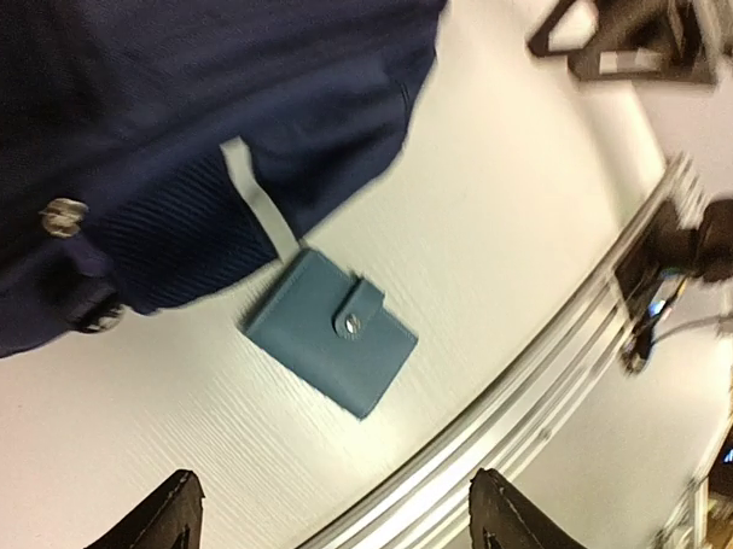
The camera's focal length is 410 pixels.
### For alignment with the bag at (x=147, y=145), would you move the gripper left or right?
left

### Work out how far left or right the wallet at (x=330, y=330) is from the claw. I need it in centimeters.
left 0.8 cm

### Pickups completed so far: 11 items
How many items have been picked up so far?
So far, 11 items have been picked up.

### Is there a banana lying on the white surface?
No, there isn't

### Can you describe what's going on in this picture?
A small blue-grey wallet with a snap closure lies on a pale surface beside a dark navy fabric item that looks like a bag. Black gripper tips poke in at the bottom, and some blurry dark objects and a cable are visible on the right beyond the surface's ridged edge.

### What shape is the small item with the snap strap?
Roughly rectangular

